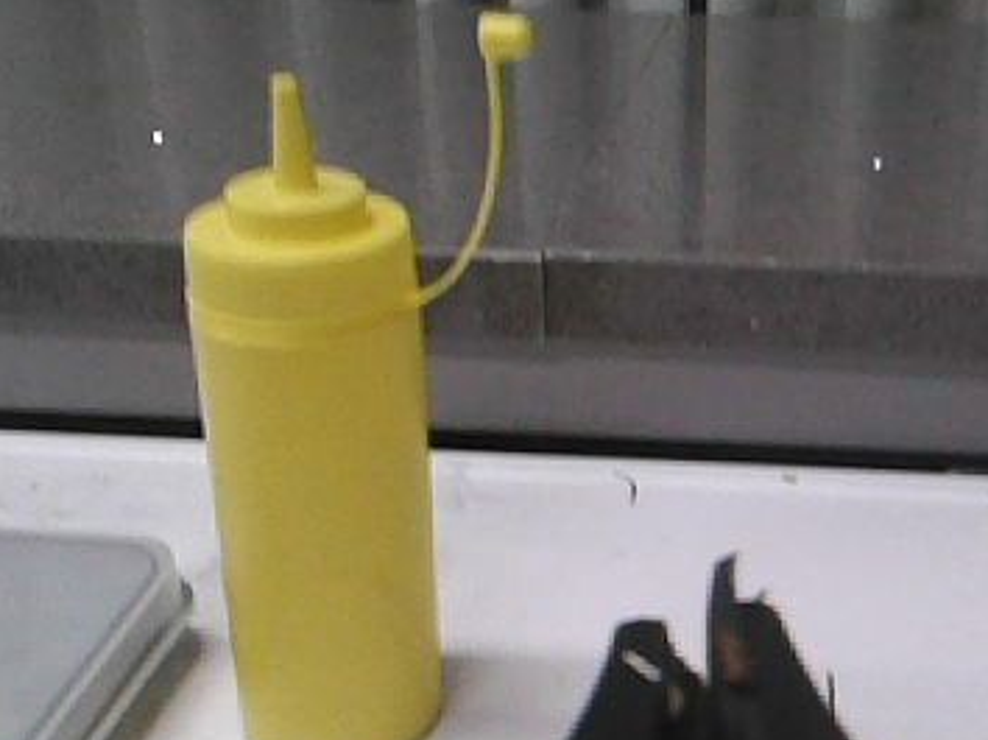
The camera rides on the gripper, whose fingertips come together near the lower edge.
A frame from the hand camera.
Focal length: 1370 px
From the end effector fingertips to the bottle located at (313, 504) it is 28.9 cm.
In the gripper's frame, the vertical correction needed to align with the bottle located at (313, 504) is 10.7 cm down.
